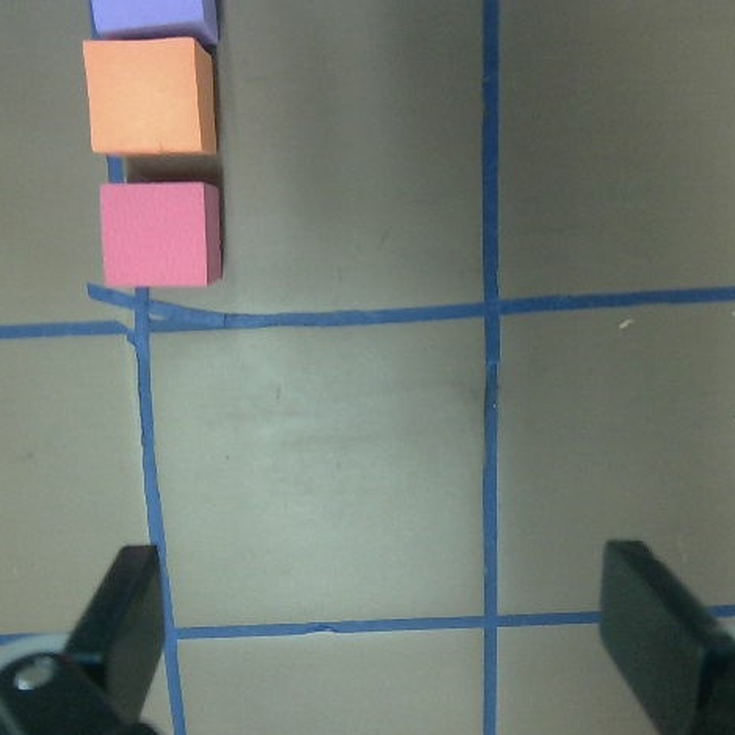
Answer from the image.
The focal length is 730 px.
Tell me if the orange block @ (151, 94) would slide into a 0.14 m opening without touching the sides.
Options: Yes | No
Yes
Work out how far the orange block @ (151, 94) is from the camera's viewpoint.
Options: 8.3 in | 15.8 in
15.8 in
